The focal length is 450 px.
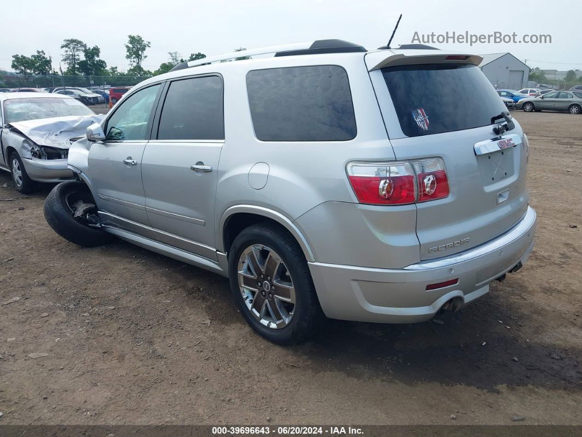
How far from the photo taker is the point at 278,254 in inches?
116

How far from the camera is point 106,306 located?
384 centimetres

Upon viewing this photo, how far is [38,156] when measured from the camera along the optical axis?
7359 millimetres

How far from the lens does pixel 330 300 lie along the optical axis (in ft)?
9.00

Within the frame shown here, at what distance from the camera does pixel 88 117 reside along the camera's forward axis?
8195mm

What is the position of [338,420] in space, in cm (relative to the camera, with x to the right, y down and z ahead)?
(26, 111, 249)

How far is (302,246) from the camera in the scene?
2.75 m

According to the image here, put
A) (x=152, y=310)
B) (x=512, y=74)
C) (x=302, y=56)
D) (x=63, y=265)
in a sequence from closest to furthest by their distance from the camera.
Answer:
1. (x=302, y=56)
2. (x=152, y=310)
3. (x=63, y=265)
4. (x=512, y=74)

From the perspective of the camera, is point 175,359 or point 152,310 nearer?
point 175,359

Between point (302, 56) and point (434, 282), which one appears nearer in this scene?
point (434, 282)

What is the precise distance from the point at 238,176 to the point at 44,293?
2345mm

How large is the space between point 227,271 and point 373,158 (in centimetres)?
160

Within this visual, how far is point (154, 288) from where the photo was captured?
4156 mm

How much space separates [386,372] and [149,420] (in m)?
1.46

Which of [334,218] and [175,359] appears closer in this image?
[334,218]

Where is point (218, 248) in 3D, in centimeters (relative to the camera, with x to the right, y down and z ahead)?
(-55, 23, 347)

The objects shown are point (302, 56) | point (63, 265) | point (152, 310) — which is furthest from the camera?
point (63, 265)

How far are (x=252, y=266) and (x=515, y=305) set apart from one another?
215 cm

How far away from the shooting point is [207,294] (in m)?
4.04

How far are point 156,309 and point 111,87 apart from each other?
34771 millimetres

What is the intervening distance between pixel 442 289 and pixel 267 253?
3.87 ft

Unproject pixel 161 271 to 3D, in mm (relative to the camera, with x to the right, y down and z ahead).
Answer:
(-1294, 533, 4527)

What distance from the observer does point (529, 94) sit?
35939 mm
